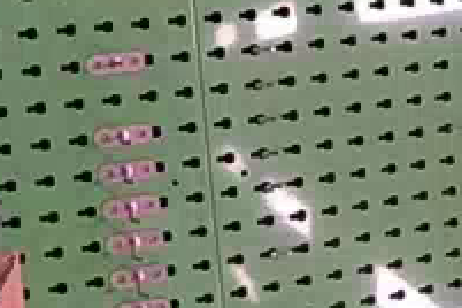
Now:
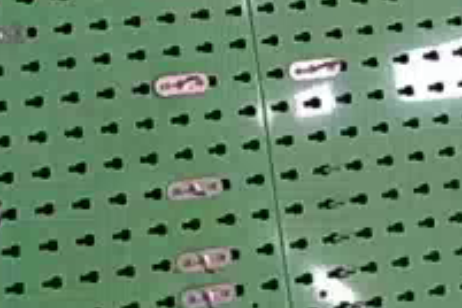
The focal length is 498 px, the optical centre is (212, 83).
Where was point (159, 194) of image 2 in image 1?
[77, 68]
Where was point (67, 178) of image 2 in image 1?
out of view
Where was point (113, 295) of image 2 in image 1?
[25, 168]
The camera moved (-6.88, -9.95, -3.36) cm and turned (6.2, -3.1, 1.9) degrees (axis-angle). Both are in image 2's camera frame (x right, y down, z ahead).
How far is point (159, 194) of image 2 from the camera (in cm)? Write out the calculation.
Match in image 1: (77, 68)
Lens distortion: small
Without the rotation = (77, 68) rotated by (-6.2, 3.1, -1.9) degrees = (106, 126)
Disparity in y = 126 - 194 = -68 px
Pixels from centre = 126 - 83 = 43 px
Depth = (focal length * move down - pixels from centre * move ahead) / disparity = (498 * (-9.95) - 43 * (-3.36)) / (-68) = (-4955.1 - (-144.48)) / (-68) = -4810.62 / (-68) = 70.7 cm
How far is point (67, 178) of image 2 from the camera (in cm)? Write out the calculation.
Match in image 1: out of view, so can't triangulate
Depth by eye: about 67.9 cm
